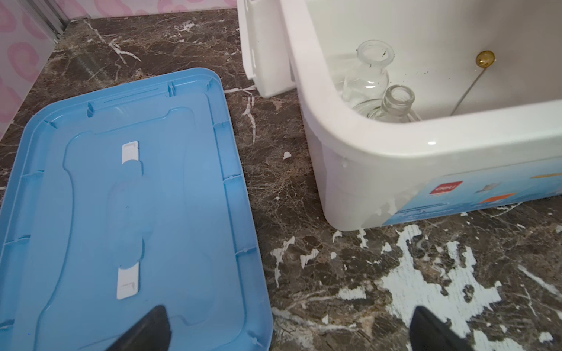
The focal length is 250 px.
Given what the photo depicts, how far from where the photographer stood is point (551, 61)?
0.28m

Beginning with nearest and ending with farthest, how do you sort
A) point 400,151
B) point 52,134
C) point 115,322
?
point 400,151, point 115,322, point 52,134

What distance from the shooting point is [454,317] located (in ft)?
0.67

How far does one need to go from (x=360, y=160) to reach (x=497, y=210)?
0.25 m

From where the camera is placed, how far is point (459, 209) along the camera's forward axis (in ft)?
0.75

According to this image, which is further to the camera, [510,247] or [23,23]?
[23,23]

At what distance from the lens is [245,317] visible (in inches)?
8.40

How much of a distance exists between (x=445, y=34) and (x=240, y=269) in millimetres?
355

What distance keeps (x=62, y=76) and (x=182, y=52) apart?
18.0cm

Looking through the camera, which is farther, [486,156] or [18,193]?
[18,193]

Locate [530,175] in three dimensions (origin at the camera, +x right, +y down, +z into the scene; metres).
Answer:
(0.166, 0.000, 0.161)

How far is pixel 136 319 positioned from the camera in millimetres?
219

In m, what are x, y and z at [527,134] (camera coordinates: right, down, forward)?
(0.083, -0.013, 0.082)

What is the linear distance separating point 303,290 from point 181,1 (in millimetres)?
499

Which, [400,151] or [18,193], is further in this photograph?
[18,193]

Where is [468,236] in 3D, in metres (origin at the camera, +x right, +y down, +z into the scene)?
(0.179, 0.054, 0.234)

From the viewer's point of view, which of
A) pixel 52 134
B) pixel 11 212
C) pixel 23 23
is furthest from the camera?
pixel 23 23

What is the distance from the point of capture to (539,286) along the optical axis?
210mm

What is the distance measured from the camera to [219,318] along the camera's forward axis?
0.21 meters

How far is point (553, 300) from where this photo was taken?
0.672 feet

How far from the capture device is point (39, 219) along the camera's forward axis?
0.27 meters

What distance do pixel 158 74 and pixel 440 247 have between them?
408 millimetres

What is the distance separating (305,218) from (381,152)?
178 millimetres
